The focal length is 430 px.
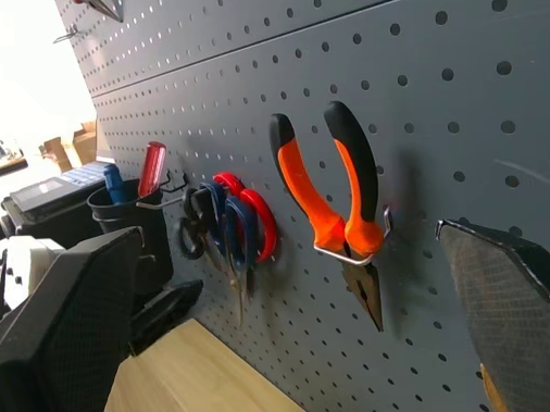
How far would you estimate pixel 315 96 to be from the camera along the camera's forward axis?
0.847 ft

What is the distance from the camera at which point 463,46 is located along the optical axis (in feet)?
0.576

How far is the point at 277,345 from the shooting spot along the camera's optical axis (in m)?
0.454

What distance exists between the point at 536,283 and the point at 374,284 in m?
0.186

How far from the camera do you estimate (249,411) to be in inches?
19.23

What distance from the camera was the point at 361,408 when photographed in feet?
1.202

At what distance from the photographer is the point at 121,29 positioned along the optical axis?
1.513 feet

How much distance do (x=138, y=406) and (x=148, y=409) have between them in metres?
0.016

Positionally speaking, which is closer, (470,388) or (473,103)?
(473,103)

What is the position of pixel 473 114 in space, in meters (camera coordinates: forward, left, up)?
(0.185, -0.084, 0.039)

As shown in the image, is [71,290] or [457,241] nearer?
[71,290]

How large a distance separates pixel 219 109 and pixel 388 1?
0.633 ft

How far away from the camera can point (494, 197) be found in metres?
0.193

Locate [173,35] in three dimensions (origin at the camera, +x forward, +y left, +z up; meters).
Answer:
(0.372, 0.090, 0.151)

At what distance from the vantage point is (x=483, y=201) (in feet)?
0.650

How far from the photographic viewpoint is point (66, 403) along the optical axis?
0.065 meters

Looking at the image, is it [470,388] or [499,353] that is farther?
[470,388]

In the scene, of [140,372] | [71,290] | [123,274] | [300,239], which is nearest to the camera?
[71,290]

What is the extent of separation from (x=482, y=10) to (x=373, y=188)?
0.289ft

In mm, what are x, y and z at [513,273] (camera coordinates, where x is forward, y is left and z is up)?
(79, -43, -12)

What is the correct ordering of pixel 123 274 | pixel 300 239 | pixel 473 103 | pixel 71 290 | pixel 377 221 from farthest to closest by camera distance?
pixel 300 239 → pixel 377 221 → pixel 473 103 → pixel 123 274 → pixel 71 290

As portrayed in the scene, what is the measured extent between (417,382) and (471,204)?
0.147m

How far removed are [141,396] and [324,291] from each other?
35.0cm
